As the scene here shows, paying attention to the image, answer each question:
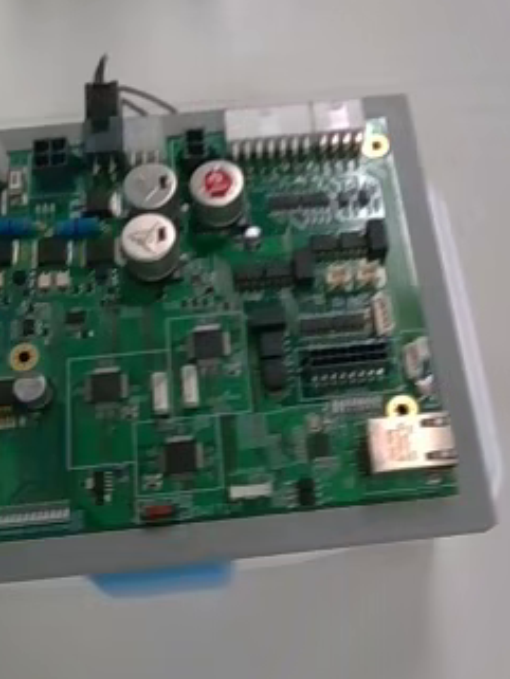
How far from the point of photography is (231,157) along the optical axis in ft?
0.96

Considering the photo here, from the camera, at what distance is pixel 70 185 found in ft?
0.96

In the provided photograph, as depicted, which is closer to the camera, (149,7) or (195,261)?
(195,261)

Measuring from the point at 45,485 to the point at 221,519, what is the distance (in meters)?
0.06

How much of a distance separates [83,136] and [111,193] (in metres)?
0.03

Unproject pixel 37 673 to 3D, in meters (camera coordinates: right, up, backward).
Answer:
(-0.095, -0.145, -0.369)

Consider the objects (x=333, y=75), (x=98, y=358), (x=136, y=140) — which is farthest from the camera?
(x=333, y=75)

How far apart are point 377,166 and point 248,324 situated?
76 mm

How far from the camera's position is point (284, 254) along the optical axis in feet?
0.92

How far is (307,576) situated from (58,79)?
0.32 meters

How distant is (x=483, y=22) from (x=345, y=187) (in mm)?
288

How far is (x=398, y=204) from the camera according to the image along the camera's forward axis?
0.29 meters

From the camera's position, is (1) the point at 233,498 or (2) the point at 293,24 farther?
(2) the point at 293,24

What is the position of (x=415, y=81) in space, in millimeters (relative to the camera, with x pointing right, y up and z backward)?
(97, 156, -493)

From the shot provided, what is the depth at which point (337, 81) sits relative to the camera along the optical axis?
49.3 centimetres

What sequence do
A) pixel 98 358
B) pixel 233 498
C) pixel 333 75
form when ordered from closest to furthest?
pixel 233 498, pixel 98 358, pixel 333 75

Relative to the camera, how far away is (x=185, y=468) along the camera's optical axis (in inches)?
10.08

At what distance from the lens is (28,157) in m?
0.30

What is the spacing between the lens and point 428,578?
14.97 inches

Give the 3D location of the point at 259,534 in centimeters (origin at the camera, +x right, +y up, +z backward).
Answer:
(0.1, -5.7, -24.9)

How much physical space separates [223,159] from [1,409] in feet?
0.37

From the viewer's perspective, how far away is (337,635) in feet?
1.22

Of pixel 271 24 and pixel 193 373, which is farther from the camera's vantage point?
pixel 271 24
